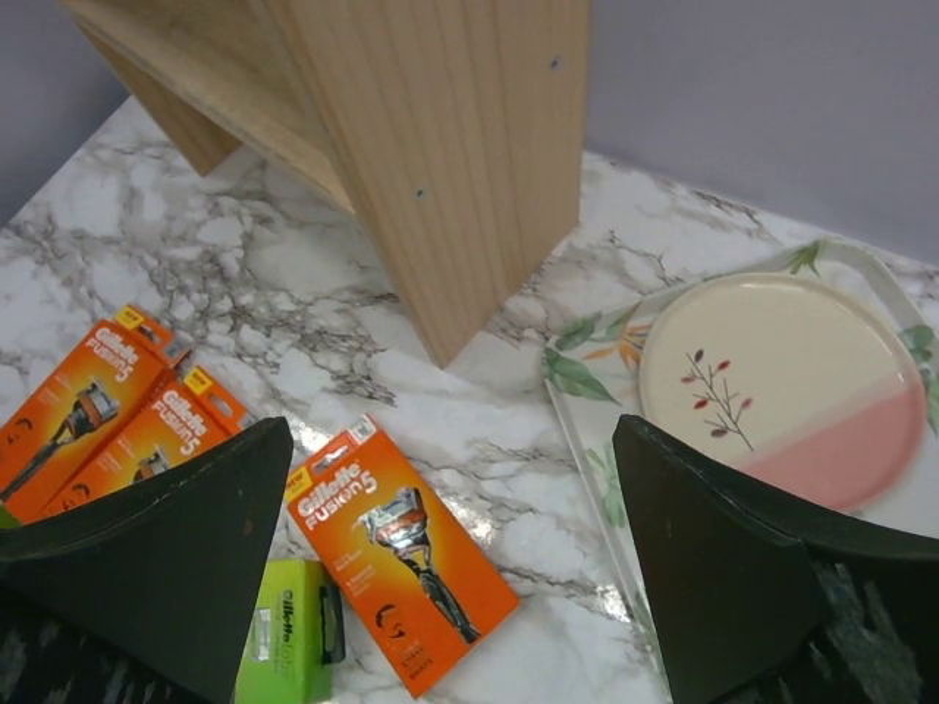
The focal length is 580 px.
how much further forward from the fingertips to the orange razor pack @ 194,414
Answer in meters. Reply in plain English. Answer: In the pointing direction, the distance still to close between the jaws and the orange razor pack @ 194,414 is 0.210 m.
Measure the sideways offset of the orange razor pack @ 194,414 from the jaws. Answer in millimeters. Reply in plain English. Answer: The left-right offset of the orange razor pack @ 194,414 with respect to the end effector is 241 mm to the left.
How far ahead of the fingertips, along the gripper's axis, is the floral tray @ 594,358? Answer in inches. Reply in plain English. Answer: To be level with the floral tray @ 594,358, the gripper must still advance 9.4 in.
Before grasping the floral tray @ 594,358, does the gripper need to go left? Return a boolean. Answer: False
